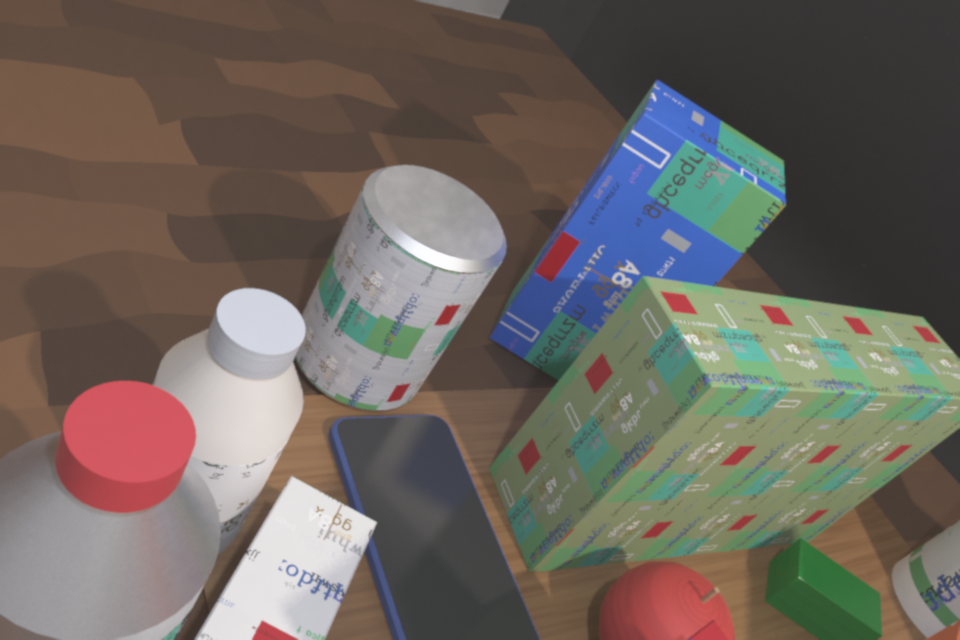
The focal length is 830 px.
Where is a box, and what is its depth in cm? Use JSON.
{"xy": [643, 223], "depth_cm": 45.3}
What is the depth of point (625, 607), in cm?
37.0
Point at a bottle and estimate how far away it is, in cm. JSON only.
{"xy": [106, 522], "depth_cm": 20.0}
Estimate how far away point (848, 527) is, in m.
0.562
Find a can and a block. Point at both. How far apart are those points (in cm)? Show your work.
Can: pixel (397, 286), depth: about 37.4 cm
Block: pixel (823, 595), depth: about 45.6 cm
Difference in the image plane: about 28.0 cm
Depth difference = 45.6 - 37.4 = 8.2 cm
Straight-line distance = sqrt(difference in the image plane^2 + depth difference^2) = sqrt(28.0^2 + 8.2^2) = 29.2 cm
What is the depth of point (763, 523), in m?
0.471
